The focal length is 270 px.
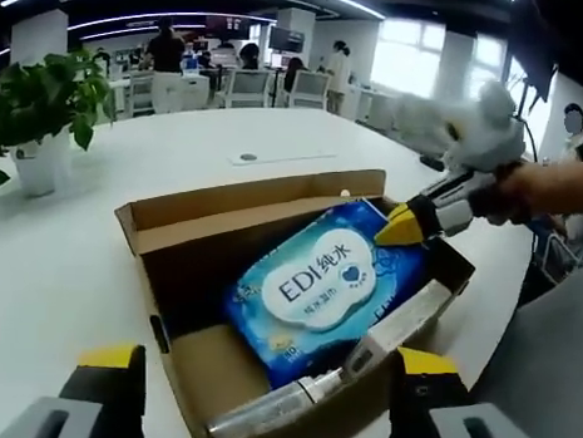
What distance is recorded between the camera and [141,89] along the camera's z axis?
2.309 m

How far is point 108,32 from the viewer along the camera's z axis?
3.712 meters

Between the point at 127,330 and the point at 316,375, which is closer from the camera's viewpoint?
the point at 316,375

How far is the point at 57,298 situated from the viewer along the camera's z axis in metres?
0.208

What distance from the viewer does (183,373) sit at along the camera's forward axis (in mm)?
187

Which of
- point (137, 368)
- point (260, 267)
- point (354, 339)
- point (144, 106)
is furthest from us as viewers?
point (144, 106)

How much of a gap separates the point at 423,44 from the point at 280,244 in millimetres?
5183

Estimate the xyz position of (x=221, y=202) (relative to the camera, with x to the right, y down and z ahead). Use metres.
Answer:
(-0.099, -0.023, 0.366)

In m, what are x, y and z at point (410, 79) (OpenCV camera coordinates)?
(2.223, -2.542, 4.005)

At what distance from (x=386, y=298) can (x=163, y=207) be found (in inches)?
11.34

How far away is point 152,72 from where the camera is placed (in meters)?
2.169

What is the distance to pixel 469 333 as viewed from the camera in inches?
10.40

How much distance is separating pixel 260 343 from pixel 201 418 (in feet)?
0.271

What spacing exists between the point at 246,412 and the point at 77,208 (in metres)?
0.427

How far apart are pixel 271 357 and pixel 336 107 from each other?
12.337ft

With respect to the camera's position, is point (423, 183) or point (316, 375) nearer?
point (316, 375)

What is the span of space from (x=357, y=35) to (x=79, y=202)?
5912 mm

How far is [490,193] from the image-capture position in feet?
0.596

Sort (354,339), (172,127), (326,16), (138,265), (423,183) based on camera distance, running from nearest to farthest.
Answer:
(138,265)
(354,339)
(423,183)
(172,127)
(326,16)

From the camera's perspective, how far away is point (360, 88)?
3.893m

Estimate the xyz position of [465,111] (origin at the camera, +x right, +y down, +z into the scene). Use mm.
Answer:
(155, -95, 182)

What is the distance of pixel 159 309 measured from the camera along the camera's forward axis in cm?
20.6

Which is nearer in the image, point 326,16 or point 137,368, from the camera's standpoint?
point 137,368
